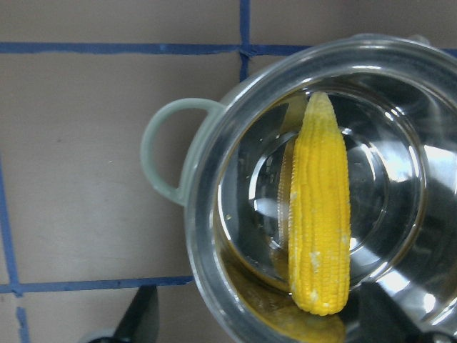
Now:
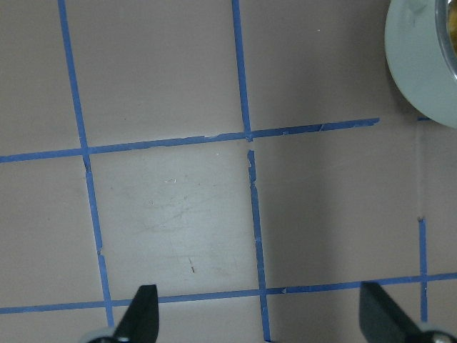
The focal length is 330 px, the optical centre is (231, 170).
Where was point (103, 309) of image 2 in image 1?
out of view
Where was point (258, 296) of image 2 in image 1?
out of view
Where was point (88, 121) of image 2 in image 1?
out of view
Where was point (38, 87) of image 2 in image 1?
out of view
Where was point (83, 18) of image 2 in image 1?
out of view
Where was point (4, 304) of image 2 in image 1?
out of view
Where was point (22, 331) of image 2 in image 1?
out of view
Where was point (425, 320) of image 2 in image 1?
out of view
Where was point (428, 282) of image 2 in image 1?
out of view
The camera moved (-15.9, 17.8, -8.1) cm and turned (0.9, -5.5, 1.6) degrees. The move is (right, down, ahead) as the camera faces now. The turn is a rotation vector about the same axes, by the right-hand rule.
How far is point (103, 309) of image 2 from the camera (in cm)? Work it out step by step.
Match in image 1: out of view, so can't triangulate
Depth by eye ≈ 52.1 cm
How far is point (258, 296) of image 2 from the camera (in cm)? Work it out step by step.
Match in image 1: out of view, so can't triangulate
Depth by eye ≈ 50.9 cm
